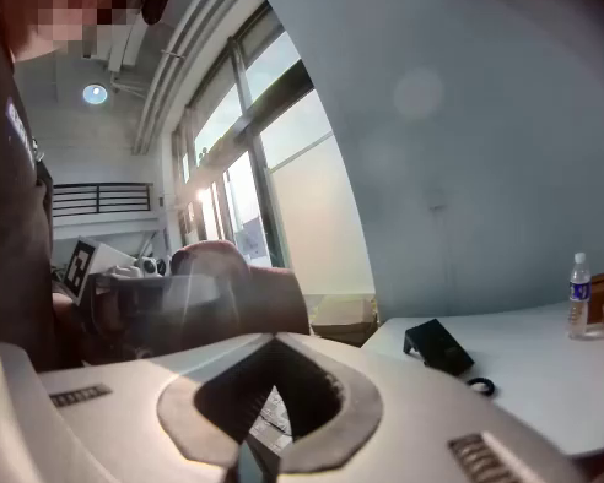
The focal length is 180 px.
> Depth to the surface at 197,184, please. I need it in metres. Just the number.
2.46
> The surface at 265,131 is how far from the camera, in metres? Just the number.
1.67
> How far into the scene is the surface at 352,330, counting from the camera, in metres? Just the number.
0.78
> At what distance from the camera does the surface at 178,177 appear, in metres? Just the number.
3.03
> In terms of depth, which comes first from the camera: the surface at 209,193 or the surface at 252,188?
surface at 252,188
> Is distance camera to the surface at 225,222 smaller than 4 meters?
yes
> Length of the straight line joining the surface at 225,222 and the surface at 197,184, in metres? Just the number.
0.94
